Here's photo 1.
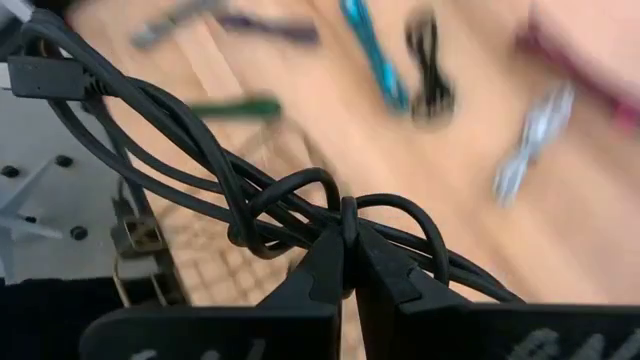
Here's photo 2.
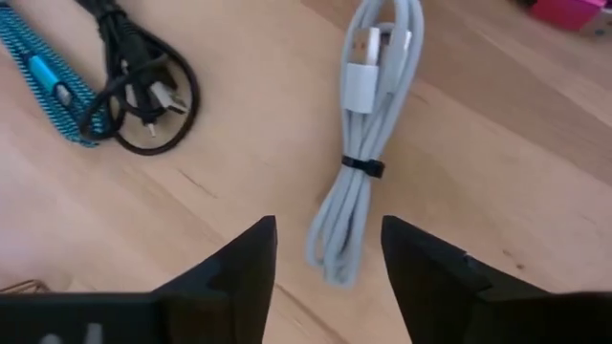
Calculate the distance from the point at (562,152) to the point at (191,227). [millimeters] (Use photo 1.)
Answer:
Looks like 424 millimetres.
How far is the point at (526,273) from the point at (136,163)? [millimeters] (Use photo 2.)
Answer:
It's about 196 millimetres.
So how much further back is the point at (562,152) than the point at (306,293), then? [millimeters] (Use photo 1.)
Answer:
My estimate is 248 millimetres.
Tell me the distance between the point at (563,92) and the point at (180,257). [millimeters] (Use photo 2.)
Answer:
Around 193 millimetres, point to point.
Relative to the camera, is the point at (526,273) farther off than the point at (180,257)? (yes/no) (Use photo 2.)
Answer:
no
